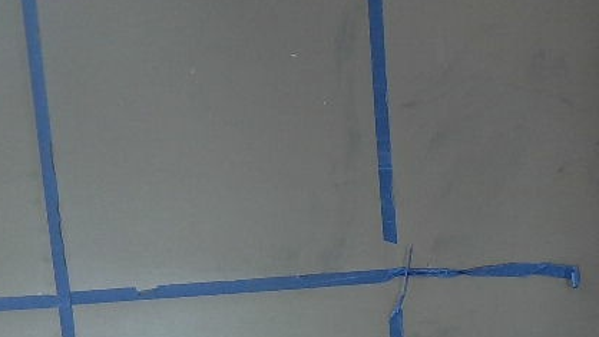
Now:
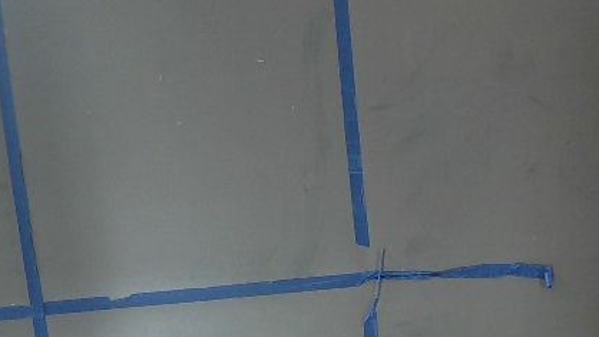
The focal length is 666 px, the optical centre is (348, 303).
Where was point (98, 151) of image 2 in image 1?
[129, 142]
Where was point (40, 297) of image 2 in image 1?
[67, 287]
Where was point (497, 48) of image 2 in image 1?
[530, 48]
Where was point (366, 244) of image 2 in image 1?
[393, 241]
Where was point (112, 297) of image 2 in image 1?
[139, 288]
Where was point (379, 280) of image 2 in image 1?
[405, 277]
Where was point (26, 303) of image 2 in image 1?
[53, 292]
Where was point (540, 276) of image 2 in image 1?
[567, 276]
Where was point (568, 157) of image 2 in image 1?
[597, 158]
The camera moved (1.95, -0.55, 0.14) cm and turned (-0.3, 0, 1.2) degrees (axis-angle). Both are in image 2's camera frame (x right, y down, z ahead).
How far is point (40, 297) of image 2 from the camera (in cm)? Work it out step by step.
Match in image 1: (67, 287)
Lens distortion: small
Corrected for the turn = (67, 287) rotated by (0.3, 0, -1.2) degrees = (67, 289)
Parallax in x = 67 − 40 = 27 px
Pixels from centre = 67 − 348 = -281 px
Depth = (focal length × move right − pixels from centre × move ahead) ÷ parallax = (666 × 1.95 − (-281) × 0.14) ÷ 27 = (1298.7 − (-39.34)) ÷ 27 = 1338.04 ÷ 27 = 49.6 cm
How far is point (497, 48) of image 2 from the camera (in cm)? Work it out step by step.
Match in image 1: (530, 48)
Lens distortion: small
Corrected for the turn = (530, 48) rotated by (0.3, 0, -1.2) degrees = (525, 40)
Parallax in x = 525 − 497 = 28 px
Pixels from centre = 525 − 348 = 177 px
Depth = (focal length × move right − pixels from centre × move ahead) ÷ parallax = (666 × 1.95 − 177 × 0.14) ÷ 28 = (1298.7 − 24.78) ÷ 28 = 1273.92 ÷ 28 = 45.5 cm
